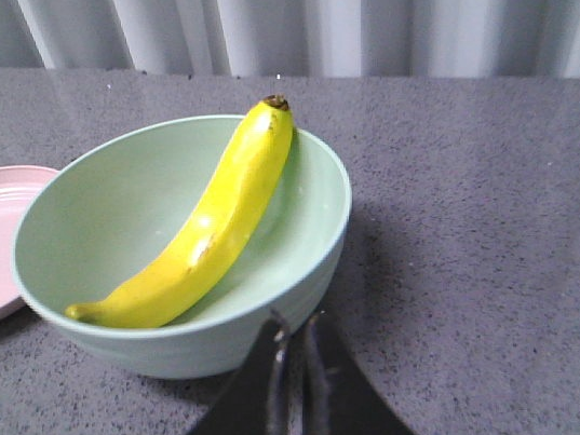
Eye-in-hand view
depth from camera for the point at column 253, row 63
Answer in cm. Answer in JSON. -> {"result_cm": 64.6}
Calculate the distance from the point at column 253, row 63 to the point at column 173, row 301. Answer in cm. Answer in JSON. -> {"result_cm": 39.8}
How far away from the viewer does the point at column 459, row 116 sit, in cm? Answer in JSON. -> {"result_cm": 53.0}
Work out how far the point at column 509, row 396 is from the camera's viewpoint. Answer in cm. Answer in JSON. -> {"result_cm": 29.7}
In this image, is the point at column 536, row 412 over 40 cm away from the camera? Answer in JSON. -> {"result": false}
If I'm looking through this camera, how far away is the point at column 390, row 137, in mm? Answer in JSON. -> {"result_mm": 514}
